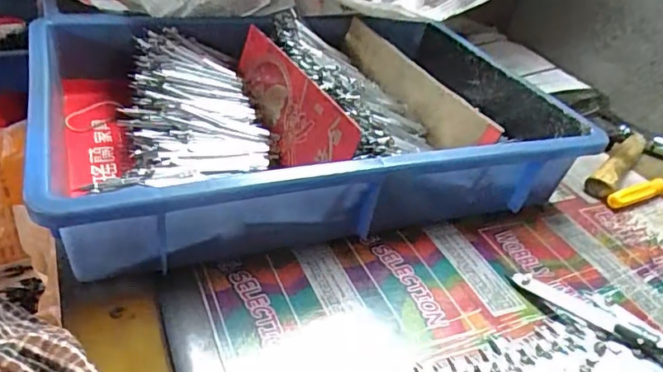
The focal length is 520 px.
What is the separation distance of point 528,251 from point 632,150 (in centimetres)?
21.6

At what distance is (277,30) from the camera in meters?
0.53

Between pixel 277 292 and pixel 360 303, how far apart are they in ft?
0.19

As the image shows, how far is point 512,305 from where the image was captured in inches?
14.91

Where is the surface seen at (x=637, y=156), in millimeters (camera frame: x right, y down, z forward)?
(310, -30, 554)

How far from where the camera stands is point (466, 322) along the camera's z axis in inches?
14.11

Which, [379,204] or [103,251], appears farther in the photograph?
[379,204]

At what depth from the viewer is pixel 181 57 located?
48.9cm

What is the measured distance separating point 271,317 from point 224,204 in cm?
8.1

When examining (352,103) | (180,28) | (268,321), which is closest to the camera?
(268,321)

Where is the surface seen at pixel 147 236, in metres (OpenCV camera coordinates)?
(-0.113, 0.031, 0.308)

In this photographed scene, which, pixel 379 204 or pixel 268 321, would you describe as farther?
pixel 379 204

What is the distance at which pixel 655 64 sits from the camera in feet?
1.97

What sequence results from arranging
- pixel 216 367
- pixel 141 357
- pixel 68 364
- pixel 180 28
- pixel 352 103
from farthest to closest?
pixel 180 28 → pixel 352 103 → pixel 216 367 → pixel 141 357 → pixel 68 364

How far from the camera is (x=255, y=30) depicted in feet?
1.68

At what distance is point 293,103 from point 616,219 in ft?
1.01

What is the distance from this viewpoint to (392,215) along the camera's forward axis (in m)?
0.41

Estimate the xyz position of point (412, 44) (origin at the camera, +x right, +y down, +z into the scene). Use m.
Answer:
(0.095, -0.169, 0.634)

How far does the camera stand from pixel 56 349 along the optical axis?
22.0 centimetres

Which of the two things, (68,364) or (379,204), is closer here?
(68,364)

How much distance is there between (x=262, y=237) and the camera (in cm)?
36.6

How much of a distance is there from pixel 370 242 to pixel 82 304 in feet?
0.69

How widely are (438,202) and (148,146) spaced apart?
0.24 meters
